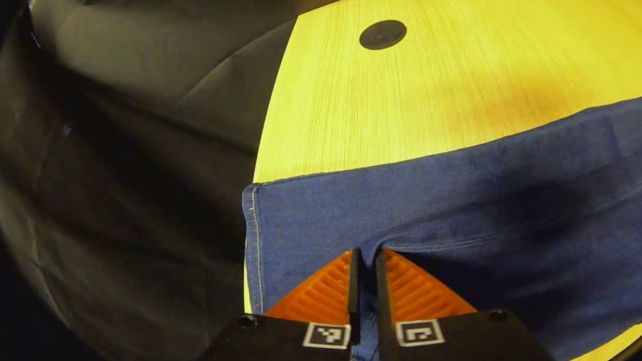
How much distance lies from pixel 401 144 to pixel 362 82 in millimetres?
105

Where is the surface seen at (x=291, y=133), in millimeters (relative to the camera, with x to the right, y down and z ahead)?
(-34, -59, 282)

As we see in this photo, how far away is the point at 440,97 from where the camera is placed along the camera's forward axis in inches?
7.87

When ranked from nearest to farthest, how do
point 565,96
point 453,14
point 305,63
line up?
point 565,96 → point 453,14 → point 305,63

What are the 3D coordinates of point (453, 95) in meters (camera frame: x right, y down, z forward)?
(0.116, -0.084, 0.193)

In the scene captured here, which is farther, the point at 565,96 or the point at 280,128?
the point at 280,128

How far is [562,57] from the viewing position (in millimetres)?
134

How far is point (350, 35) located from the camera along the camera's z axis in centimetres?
30.0

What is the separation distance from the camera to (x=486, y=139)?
0.535 ft

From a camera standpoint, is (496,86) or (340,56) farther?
(340,56)

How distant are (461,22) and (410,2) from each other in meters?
0.100

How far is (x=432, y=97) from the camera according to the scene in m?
0.204

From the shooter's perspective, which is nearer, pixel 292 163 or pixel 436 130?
pixel 436 130

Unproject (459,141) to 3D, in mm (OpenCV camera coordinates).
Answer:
(106, -32, 175)

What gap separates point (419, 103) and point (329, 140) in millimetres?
95

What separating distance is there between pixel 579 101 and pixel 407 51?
7.57 inches

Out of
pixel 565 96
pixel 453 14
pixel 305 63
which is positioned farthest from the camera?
pixel 305 63

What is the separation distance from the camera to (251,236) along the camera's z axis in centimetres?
24.3

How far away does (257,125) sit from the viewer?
1.956ft

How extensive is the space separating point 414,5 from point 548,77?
224 mm

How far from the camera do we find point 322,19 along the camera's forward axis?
1.155ft

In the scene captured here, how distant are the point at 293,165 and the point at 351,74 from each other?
136 mm

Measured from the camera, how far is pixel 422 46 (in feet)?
0.763
